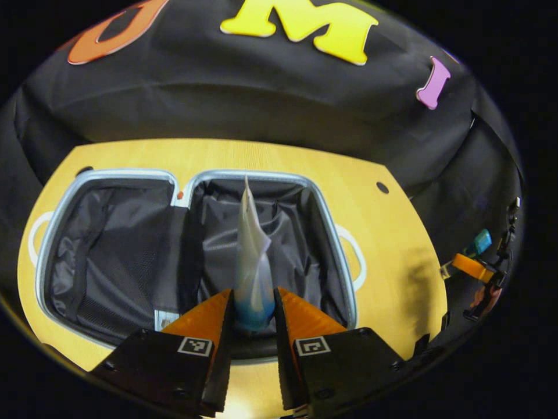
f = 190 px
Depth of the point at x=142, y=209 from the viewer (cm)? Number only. 20.8
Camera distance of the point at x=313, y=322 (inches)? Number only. 3.4
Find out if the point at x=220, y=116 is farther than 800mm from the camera no
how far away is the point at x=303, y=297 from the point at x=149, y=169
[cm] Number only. 31.5
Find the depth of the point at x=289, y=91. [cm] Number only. 34.4
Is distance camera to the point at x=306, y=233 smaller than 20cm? no
